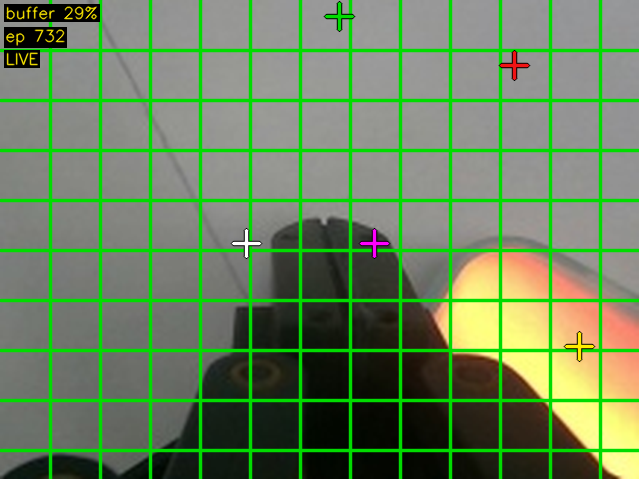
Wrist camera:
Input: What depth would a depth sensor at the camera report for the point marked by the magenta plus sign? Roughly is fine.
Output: 10 centimetres.
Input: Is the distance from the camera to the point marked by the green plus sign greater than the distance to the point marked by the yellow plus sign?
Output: Yes.
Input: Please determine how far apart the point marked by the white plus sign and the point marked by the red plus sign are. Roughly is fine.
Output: 6 centimetres.
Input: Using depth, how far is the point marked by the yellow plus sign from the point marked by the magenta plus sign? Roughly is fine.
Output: 3 centimetres.
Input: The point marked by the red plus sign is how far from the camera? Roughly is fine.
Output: 12 centimetres.
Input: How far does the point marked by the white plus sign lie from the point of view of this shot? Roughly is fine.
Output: 11 centimetres.
